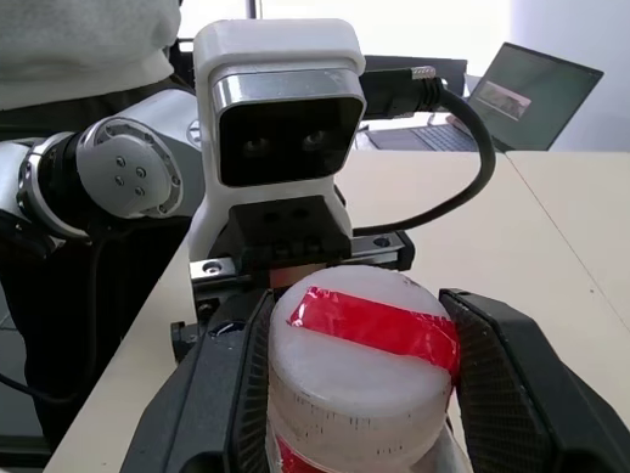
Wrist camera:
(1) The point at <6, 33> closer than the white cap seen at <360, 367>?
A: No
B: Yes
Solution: A
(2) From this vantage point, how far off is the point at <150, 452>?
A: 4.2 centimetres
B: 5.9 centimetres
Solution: B
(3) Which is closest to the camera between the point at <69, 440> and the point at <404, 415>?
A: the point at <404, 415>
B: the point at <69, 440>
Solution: A
